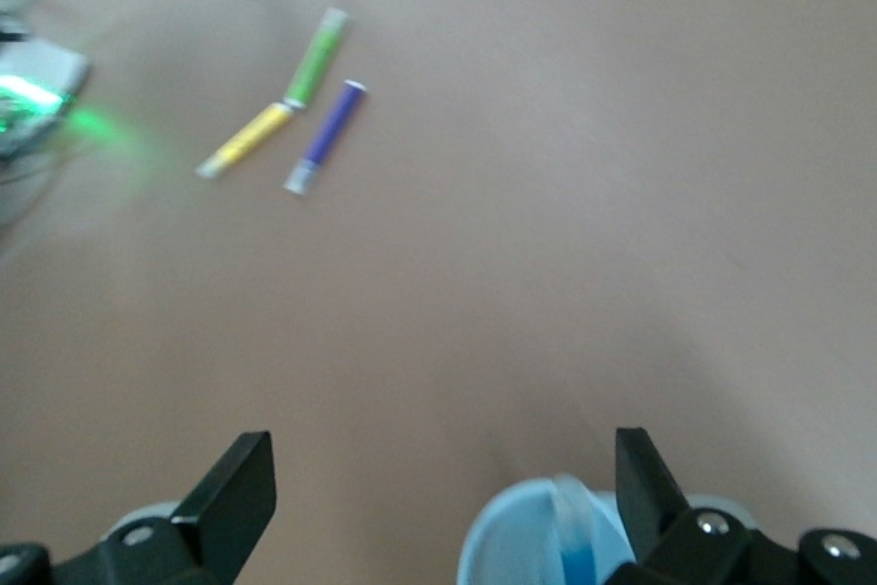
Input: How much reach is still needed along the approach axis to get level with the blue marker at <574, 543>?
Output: Approx. 8.9 cm.
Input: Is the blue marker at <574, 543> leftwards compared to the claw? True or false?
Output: False
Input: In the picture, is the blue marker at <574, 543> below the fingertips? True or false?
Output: True.
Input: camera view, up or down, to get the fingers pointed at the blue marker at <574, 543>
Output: Down, in the camera frame.
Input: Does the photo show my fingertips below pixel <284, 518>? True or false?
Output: False.
